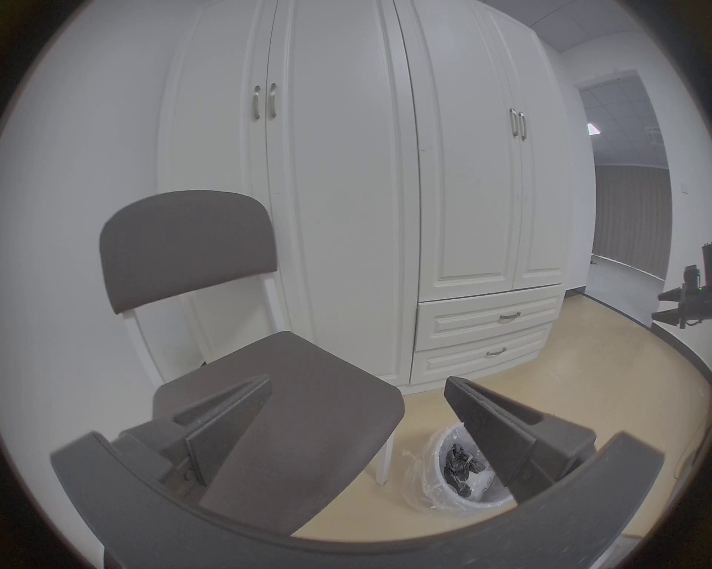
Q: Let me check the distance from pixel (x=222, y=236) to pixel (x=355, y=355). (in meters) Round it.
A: 0.52
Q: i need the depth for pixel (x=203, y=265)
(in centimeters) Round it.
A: 33
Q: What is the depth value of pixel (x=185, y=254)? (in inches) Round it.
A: 12
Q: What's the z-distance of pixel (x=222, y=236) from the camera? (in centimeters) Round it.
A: 35
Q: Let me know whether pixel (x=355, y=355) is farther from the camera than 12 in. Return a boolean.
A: True
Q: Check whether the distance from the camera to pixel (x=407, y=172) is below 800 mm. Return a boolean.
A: True
